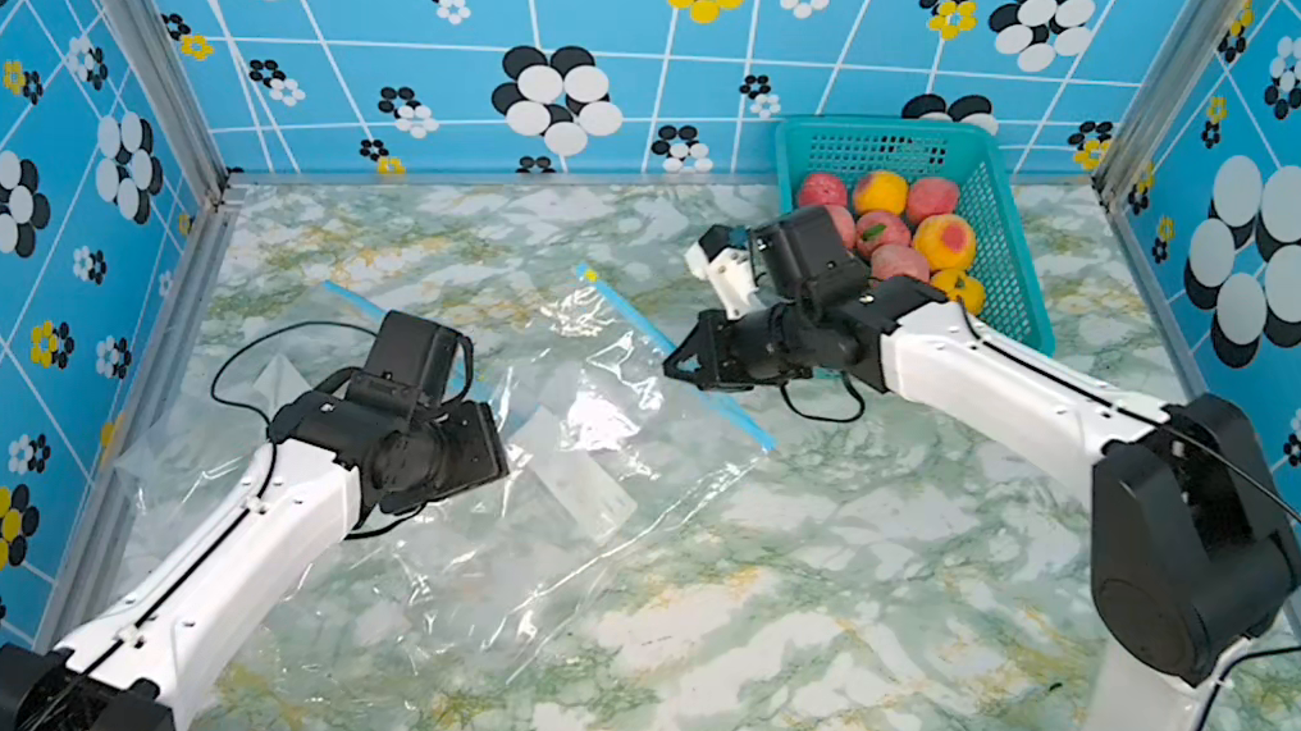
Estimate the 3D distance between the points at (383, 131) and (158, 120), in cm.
26.7
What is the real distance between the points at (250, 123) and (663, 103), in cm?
52.7
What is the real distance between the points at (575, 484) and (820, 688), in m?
0.283
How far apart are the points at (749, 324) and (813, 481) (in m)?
0.256
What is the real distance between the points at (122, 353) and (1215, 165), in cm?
125.8
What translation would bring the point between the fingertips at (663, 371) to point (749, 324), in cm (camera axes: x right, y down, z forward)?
6.6, -5.1, -9.6
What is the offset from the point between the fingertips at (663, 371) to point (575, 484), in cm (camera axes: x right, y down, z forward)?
-8.4, 10.9, 1.1
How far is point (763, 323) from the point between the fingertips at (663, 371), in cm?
14.2
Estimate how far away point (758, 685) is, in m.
0.839
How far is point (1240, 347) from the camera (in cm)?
103.2
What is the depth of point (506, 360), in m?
1.055
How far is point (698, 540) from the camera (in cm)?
92.5
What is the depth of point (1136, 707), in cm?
57.2
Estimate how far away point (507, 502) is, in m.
0.900
